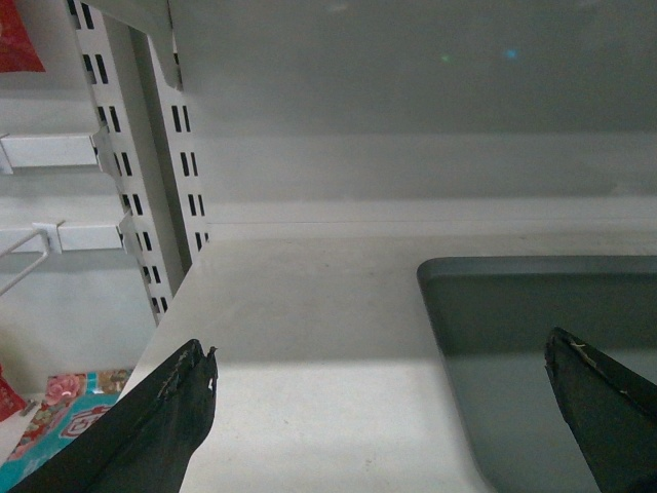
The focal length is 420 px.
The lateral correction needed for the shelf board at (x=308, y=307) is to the left.
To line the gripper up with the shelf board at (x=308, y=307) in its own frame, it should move 1.3 inches left and 6.6 inches down.
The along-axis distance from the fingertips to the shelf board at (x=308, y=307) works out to 9.0 inches.
